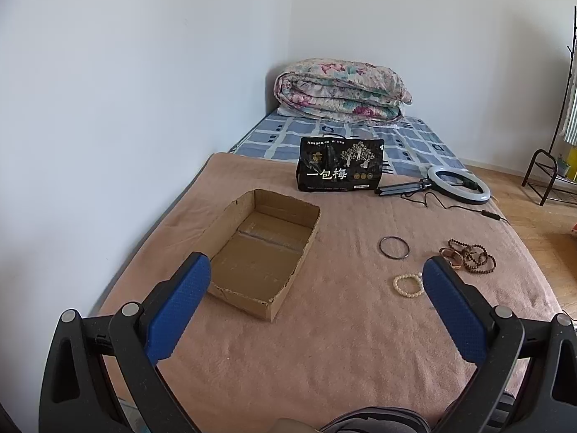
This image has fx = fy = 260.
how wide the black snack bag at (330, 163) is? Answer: ~5.8 inches
